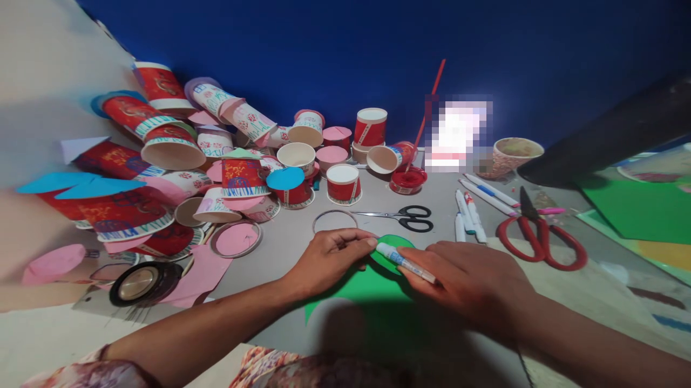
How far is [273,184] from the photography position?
11.02 inches

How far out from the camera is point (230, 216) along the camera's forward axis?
1.042 ft

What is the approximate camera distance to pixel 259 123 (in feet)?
1.018

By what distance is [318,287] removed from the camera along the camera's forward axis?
0.174 metres

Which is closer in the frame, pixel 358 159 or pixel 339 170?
pixel 339 170

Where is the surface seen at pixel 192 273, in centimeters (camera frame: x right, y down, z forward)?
(-22.8, 16.2, 26.8)

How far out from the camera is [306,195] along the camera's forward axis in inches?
12.49

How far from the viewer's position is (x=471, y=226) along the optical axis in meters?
0.284

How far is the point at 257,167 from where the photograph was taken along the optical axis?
27.6cm

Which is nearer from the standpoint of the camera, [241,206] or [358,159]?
[241,206]

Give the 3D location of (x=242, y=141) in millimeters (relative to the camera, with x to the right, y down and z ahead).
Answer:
(-220, -164, 392)

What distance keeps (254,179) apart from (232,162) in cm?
4.3

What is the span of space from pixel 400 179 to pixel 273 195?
0.245 metres

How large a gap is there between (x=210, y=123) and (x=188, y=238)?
0.923 feet

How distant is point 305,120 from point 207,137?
183 mm

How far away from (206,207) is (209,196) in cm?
2.6

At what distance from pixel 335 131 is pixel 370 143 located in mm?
77

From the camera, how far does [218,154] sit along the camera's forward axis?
31.5cm

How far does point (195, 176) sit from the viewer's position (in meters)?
0.298

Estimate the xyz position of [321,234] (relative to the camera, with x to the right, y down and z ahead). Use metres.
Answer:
(-0.022, 0.065, 0.216)
